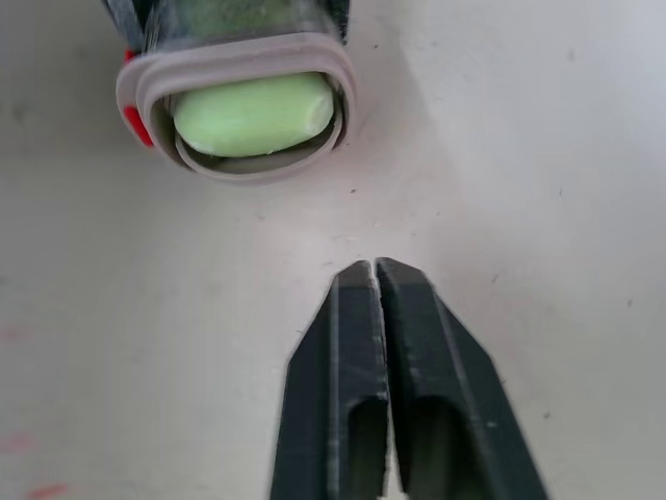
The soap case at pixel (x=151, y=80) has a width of 3.8 cm.
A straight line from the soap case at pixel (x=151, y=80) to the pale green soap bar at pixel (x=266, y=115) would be 3.2 cm long.
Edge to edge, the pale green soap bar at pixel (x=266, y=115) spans 2.0 cm.
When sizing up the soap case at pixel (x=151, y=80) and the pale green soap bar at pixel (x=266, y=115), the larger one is the soap case.
